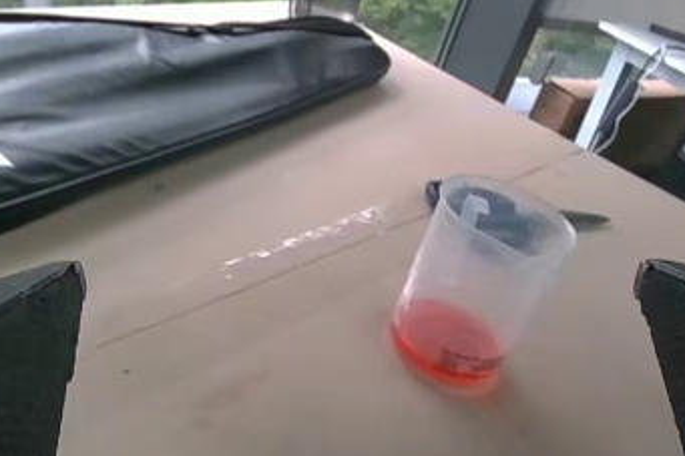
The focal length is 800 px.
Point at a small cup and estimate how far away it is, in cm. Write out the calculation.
Pixel: (475, 286)
Endpoints: (443, 385), (516, 189)
Apparent span = √((516 - 443)² + (385 - 189)²) = 209 px
Physical span ≈ 10.7 cm
Distance = focal length · physical span / apparent span = 800 · 10.7 / 209 = 41.0 cm
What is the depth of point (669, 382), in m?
0.097
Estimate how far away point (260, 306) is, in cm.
41.3
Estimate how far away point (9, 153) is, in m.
0.412
